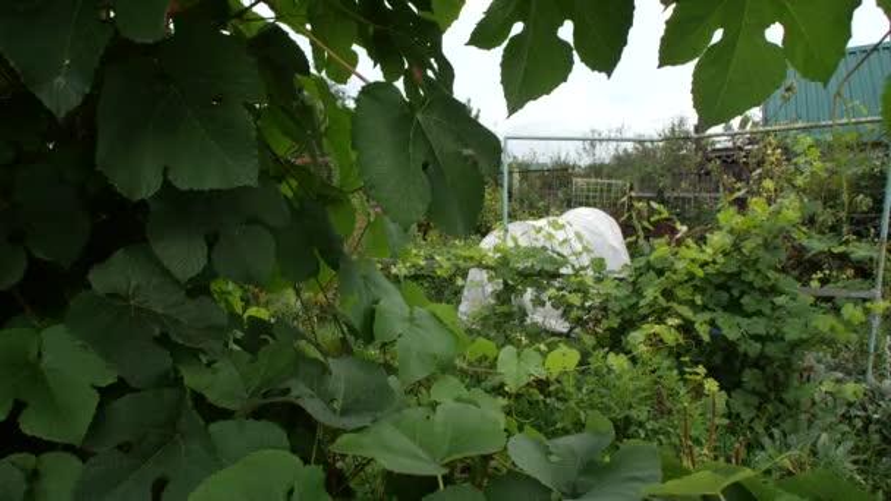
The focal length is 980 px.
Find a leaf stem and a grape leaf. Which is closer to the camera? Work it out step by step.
Leaf stem: pixel (331, 53), depth ≈ 89.0 cm
Grape leaf: pixel (180, 116), depth ≈ 79.1 cm
Compare the depths: 79.1 < 89.0
Closer to the camera: grape leaf
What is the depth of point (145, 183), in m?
0.785
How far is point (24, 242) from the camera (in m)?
0.850
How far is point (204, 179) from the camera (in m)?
0.780
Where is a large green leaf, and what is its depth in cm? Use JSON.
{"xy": [425, 438], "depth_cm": 75.6}
